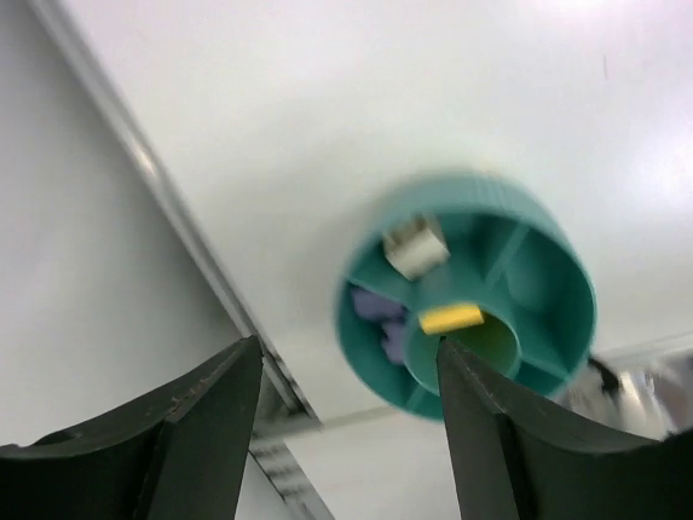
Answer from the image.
Operator: If this photo were rotated 180 degrees, which side would the smaller yellow lego at (462, 315) be on, left or right?
Robot: Left.
Operator: Annotating this image, I draw a line starting at the smaller yellow lego at (462, 315) and ending at the gripper. Does it head left or right?
Robot: Left.
